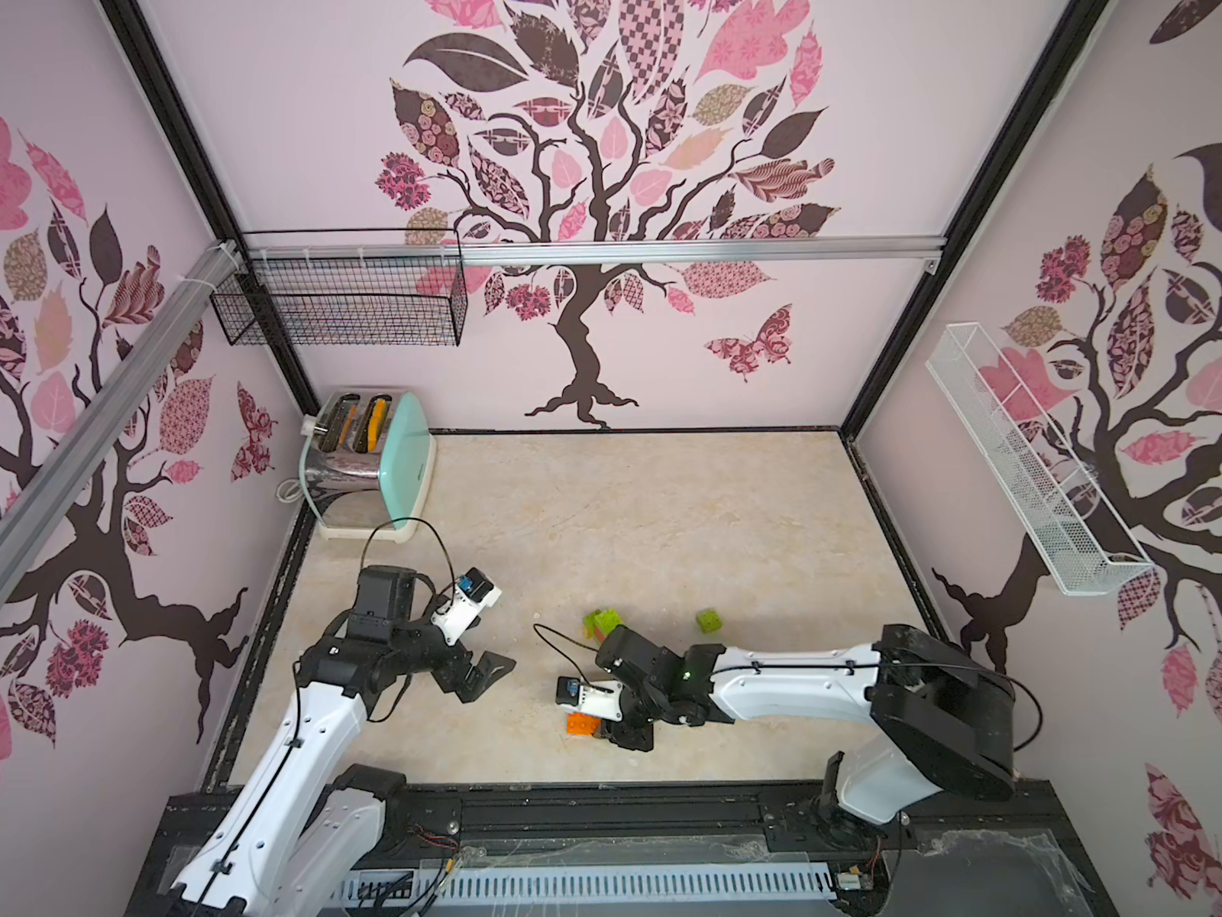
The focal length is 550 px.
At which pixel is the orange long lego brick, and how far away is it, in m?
(578, 724), 0.832 m
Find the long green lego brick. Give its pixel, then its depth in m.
(600, 624), 0.820 m
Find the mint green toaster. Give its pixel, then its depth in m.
(368, 458), 0.951 m
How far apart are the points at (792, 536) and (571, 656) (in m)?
0.557
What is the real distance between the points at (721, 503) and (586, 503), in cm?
27.2
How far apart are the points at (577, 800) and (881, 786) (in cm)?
39.8
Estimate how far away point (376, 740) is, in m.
0.834
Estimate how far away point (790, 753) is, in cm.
82.0
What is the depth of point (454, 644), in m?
0.686
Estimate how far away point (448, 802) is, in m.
0.766
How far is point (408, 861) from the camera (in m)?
0.724
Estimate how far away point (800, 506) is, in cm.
111.6
